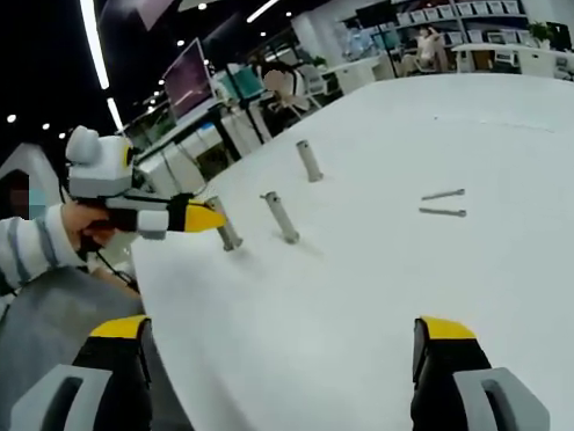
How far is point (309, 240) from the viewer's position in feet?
0.890

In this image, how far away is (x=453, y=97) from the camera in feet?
1.532

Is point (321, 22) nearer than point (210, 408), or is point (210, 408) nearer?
point (210, 408)

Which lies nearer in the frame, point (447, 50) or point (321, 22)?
point (447, 50)

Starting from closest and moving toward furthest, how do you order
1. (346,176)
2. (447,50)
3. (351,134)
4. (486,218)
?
(486,218), (346,176), (351,134), (447,50)

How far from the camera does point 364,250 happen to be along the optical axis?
0.224 metres

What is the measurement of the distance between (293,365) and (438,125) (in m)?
0.448

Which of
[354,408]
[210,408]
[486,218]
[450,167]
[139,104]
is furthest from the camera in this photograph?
[139,104]

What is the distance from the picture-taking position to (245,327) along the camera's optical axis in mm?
204

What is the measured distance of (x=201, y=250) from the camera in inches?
13.75

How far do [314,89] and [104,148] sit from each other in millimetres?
3701

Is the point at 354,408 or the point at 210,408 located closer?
the point at 354,408

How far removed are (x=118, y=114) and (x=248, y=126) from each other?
3930 millimetres

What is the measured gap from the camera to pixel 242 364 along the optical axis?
17.1cm

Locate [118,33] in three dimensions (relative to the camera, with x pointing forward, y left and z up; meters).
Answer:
(2.211, 2.446, 2.715)

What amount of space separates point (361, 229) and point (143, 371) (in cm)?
22.9

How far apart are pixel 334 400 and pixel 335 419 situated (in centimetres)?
1.5

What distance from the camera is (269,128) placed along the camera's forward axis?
239.4 cm

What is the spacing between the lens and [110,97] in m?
3.604

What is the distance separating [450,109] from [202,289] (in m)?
0.577

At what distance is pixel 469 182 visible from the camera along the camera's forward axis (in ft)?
0.746

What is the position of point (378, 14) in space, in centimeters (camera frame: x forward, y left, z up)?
(253.2, -140.1, 295.5)

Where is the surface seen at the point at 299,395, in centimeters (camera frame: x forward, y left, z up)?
(13.4, -1.0, -12.2)
